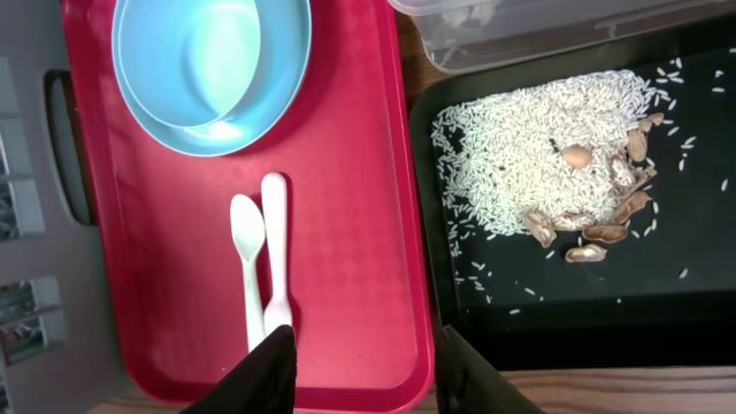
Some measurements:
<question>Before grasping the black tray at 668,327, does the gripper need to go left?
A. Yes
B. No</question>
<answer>B. No</answer>
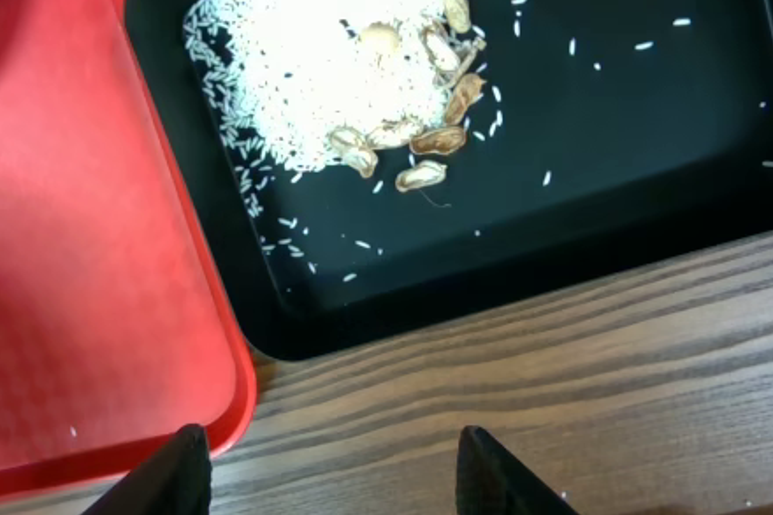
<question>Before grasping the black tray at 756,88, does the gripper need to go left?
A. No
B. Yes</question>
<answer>A. No</answer>
